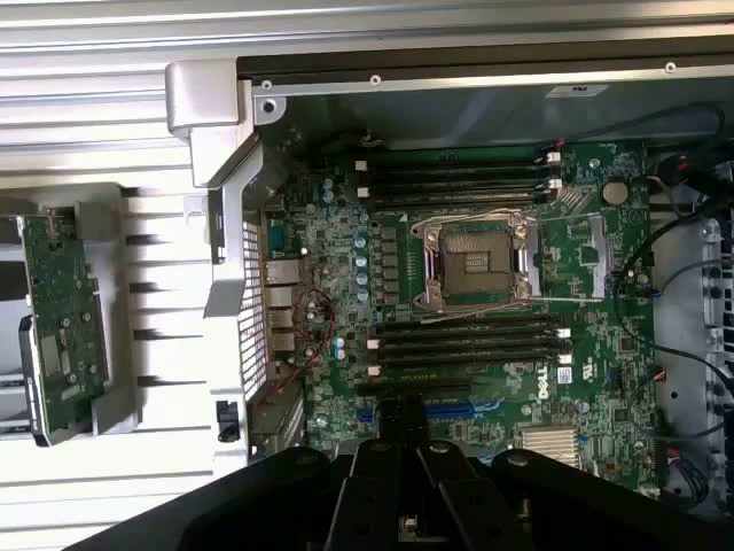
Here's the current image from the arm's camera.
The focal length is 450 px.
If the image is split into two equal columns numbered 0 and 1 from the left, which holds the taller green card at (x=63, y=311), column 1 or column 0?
column 0

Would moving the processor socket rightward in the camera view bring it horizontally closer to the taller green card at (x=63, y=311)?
no

